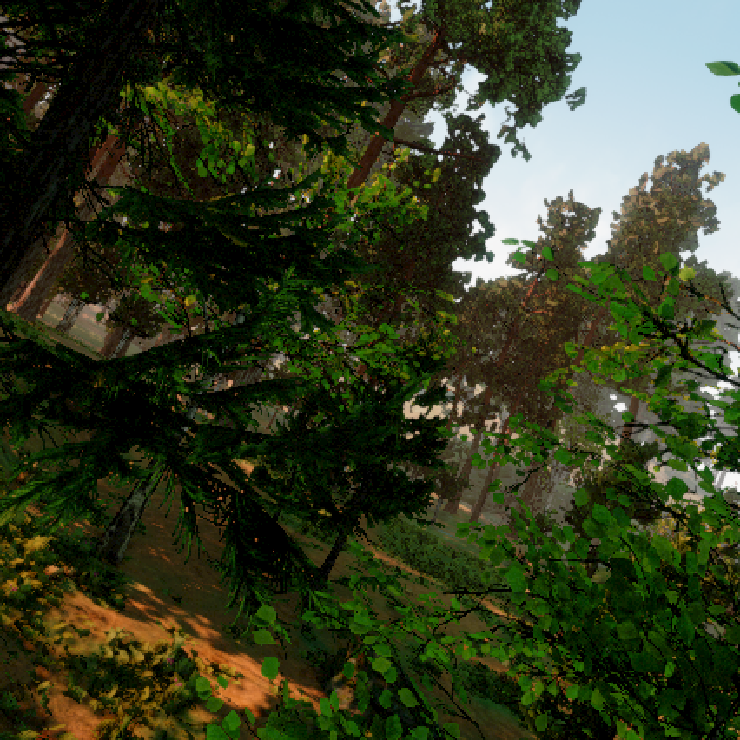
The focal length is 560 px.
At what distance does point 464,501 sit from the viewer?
75.4 m

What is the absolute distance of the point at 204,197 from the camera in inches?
1598

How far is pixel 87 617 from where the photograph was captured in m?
9.65

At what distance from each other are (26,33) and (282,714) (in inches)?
1988

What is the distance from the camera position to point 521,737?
15.3 metres

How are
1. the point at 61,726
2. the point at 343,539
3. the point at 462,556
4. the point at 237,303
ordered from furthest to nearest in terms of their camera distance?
the point at 462,556
the point at 343,539
the point at 61,726
the point at 237,303

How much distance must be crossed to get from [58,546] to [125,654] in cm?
383

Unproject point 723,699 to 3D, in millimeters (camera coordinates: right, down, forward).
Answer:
(1493, 1378, 2425)

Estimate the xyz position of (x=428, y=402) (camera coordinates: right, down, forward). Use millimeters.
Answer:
(1784, 921, 17002)

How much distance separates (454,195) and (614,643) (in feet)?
137

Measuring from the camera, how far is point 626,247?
200ft

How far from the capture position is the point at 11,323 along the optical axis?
5509mm

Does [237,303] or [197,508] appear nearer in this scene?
[237,303]

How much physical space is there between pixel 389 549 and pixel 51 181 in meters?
28.1

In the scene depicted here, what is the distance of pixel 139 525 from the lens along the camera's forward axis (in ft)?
55.0

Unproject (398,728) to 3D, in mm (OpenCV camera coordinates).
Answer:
(175, 2131, 3472)

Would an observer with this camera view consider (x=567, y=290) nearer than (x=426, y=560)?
No

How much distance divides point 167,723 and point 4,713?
2.13 metres

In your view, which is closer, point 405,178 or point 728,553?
point 728,553

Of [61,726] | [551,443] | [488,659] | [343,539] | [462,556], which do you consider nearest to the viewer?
[551,443]

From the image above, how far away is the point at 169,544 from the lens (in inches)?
650

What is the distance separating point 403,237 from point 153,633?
31395 millimetres

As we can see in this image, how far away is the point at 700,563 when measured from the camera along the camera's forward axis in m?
3.68
